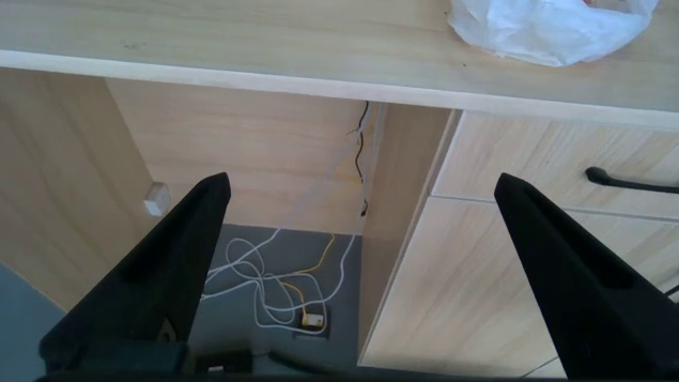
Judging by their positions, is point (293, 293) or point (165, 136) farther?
point (293, 293)

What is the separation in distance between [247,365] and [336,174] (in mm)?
617

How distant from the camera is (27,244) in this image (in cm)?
72.0

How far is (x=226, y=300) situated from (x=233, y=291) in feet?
0.12

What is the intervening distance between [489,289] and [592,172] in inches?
11.09

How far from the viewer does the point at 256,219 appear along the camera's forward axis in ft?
4.22

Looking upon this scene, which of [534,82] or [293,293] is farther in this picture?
[293,293]

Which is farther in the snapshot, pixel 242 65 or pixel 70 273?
pixel 70 273

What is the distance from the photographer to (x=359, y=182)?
1.06 m

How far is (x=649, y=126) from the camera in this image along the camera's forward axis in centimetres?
33.4

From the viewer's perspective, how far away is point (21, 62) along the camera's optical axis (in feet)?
1.02

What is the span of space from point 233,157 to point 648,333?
1074 mm

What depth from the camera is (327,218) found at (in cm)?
122.8

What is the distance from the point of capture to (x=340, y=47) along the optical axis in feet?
1.15

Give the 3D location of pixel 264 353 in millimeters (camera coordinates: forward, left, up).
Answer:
(1058, 226, -493)

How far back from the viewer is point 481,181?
1.370 ft

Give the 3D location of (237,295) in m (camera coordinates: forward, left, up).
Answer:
(1.155, 0.334, -0.346)

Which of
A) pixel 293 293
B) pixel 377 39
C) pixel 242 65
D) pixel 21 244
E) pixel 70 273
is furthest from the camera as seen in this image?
pixel 293 293

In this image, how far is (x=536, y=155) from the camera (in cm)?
38.3

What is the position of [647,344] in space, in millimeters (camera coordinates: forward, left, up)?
(67, -59, -29)

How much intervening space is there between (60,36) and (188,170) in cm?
81.2

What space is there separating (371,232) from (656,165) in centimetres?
66.8

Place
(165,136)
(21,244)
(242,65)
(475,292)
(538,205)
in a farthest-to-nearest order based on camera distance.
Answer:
(165,136) > (21,244) > (475,292) > (242,65) > (538,205)
